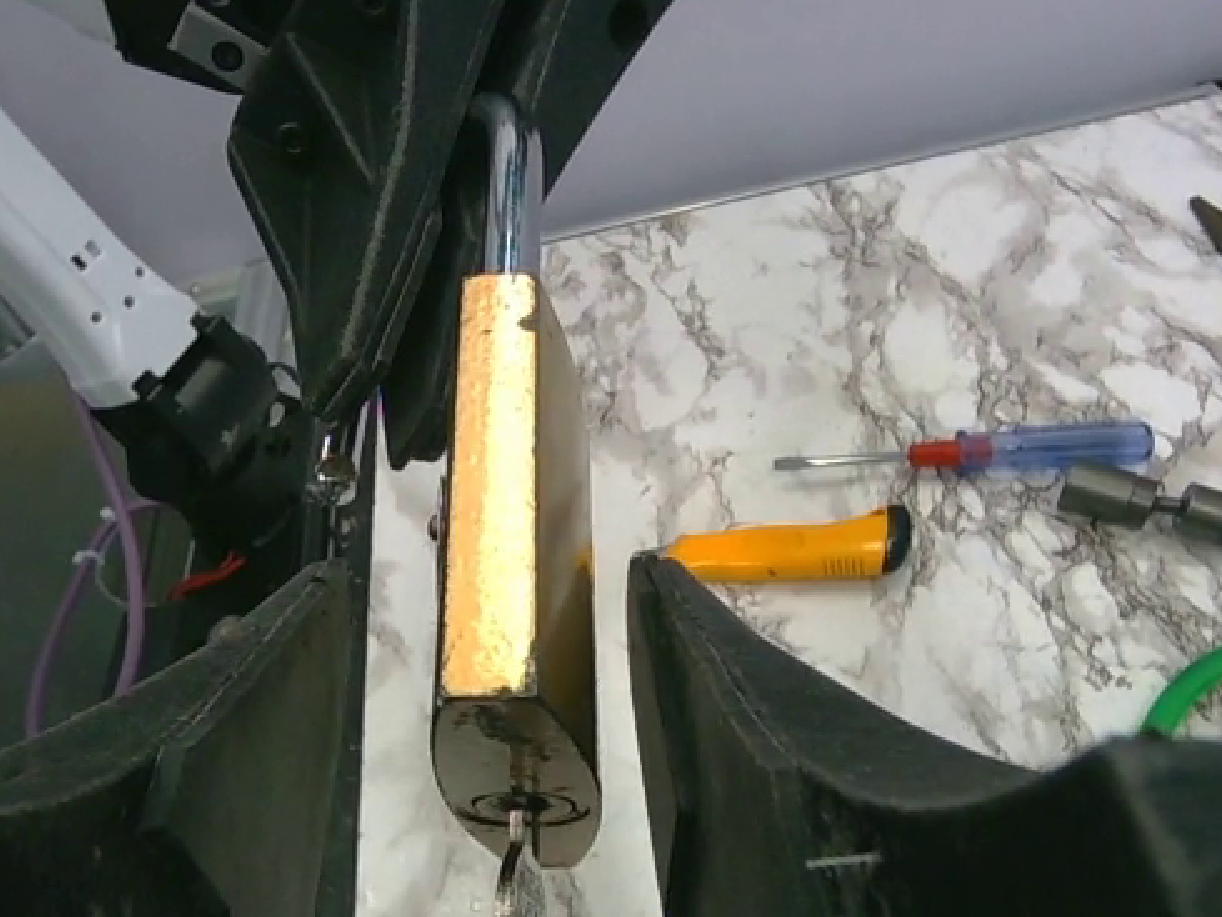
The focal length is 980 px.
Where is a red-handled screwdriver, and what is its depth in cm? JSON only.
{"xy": [1120, 443], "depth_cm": 50.7}
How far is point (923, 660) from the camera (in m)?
0.468
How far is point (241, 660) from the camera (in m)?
0.103
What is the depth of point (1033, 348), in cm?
58.1
